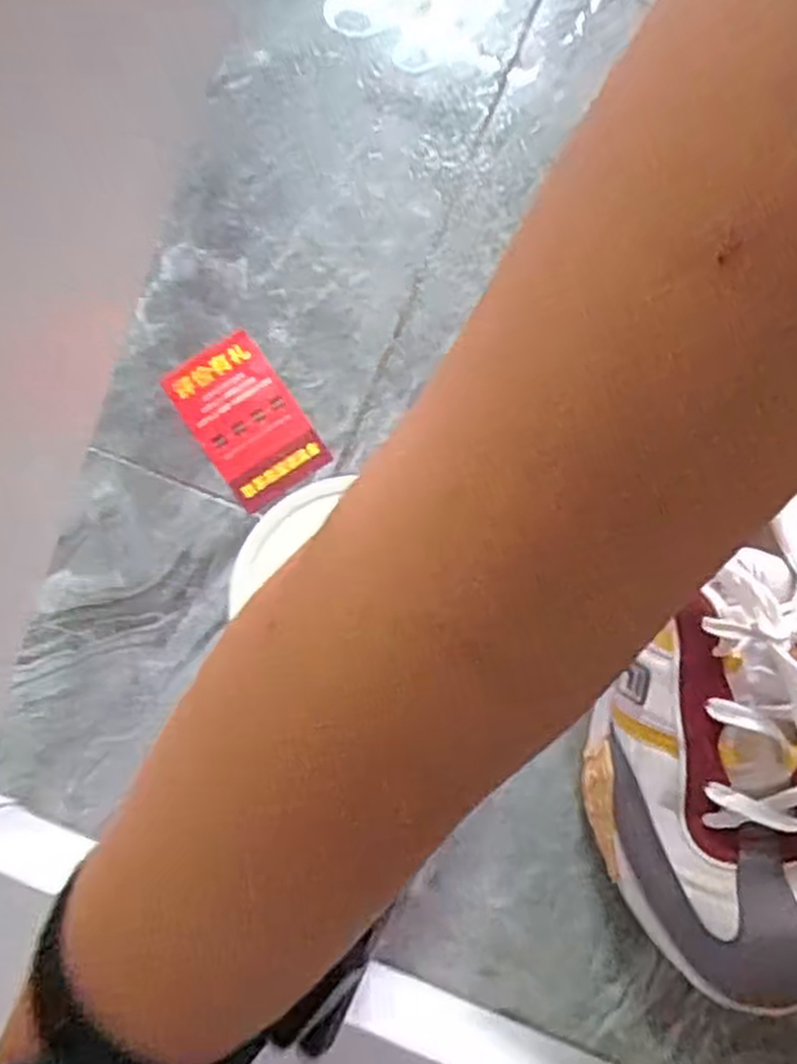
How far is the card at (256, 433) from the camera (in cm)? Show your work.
Edges: (200, 351), (293, 488)
Actual span ≈ 8.6 cm
Apparent span = √((293 - 200)² + (488 - 351)²) = 166 px
Focal length ≈ 820 px
Distance from the camera = focal length × actual span / apparent span = 820 × 8.6 / 166 = 42.5 cm
